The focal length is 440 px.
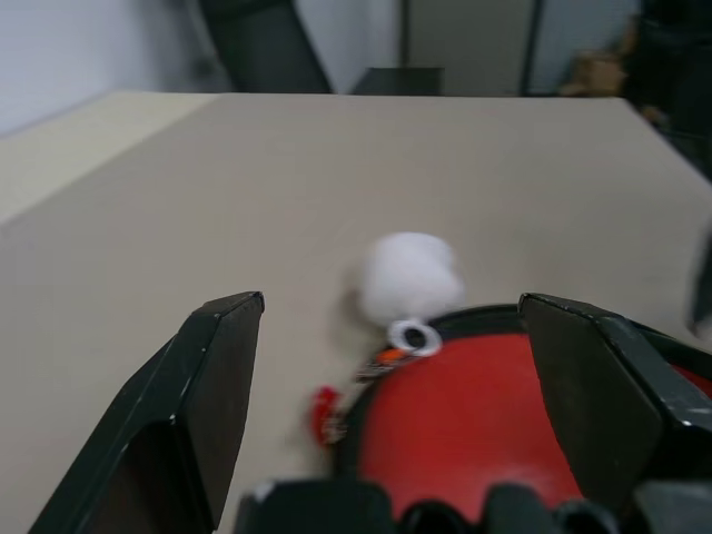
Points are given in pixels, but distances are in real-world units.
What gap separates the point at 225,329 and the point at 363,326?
0.196 meters

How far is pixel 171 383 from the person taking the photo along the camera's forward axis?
0.063 m

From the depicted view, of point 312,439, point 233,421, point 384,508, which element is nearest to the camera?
point 384,508

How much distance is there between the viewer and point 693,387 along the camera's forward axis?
0.204 ft

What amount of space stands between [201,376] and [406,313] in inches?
7.17

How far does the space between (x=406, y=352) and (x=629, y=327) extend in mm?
144

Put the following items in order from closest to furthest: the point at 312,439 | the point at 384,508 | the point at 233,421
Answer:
the point at 384,508 → the point at 233,421 → the point at 312,439

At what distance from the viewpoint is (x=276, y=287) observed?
0.994ft

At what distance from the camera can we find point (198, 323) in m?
0.075

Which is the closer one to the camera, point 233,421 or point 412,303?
point 233,421

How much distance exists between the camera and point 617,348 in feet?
0.226

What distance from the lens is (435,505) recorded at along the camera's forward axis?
0.056 metres

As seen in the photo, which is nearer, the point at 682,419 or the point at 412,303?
the point at 682,419

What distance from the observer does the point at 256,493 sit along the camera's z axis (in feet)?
0.169

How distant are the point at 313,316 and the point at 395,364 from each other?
8.0 cm

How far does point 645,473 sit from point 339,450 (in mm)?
144

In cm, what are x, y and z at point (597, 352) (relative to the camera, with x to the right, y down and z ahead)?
(4.0, 1.4, 7.2)

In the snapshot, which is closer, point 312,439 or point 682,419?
point 682,419

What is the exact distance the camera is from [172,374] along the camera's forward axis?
65mm

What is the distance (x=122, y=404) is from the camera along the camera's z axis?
0.061 meters

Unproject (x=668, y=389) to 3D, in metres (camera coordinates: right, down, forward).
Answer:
(0.045, 0.018, 0.062)

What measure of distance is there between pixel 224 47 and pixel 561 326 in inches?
36.39

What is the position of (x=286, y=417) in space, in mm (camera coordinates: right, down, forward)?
(-34, 74, 216)
